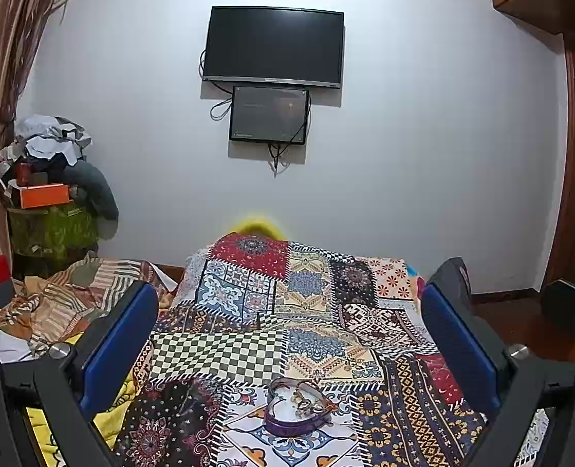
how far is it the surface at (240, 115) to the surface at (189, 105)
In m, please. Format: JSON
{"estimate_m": 0.32}
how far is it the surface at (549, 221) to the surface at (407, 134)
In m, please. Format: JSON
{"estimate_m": 1.37}
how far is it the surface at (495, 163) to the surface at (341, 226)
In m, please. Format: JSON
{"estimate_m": 1.08}
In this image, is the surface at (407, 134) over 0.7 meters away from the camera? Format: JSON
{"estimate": true}
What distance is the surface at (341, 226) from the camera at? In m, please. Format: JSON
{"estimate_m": 1.77}
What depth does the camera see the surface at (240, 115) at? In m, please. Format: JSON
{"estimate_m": 1.53}
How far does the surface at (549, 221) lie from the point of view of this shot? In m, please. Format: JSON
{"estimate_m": 1.74}
